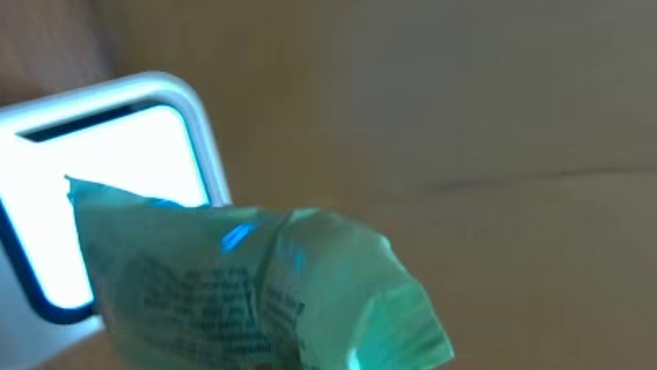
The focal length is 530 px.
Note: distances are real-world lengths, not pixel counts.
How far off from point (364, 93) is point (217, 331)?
7.60 inches

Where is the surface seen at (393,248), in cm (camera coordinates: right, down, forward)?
(3.9, 3.8, 30.9)

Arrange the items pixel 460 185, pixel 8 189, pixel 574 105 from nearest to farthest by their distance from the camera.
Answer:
pixel 8 189, pixel 574 105, pixel 460 185

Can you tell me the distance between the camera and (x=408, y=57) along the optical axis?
0.27 m

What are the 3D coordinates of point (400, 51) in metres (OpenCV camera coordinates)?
(0.036, -0.067, 0.267)

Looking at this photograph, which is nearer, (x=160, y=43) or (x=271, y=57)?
(x=271, y=57)

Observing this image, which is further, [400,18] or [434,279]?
[434,279]

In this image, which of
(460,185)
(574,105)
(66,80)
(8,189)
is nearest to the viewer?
(8,189)

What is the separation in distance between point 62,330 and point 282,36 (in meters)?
0.18

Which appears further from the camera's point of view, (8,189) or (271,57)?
(271,57)

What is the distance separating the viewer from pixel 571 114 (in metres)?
0.24

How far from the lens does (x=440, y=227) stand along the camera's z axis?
0.960 ft

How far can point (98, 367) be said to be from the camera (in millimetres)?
293

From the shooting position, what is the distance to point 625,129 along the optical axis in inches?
9.39

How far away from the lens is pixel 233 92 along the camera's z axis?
0.31 metres

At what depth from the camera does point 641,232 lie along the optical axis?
25.2 cm

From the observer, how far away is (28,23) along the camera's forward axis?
0.933ft

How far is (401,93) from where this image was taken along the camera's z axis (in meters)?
0.27

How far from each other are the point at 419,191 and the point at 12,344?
0.656 ft

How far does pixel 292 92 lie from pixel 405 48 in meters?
0.07

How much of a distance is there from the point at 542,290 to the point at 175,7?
0.26m

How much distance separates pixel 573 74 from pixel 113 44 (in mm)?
260

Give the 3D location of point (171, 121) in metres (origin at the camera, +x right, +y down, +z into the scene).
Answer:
(-0.070, -0.028, 0.242)
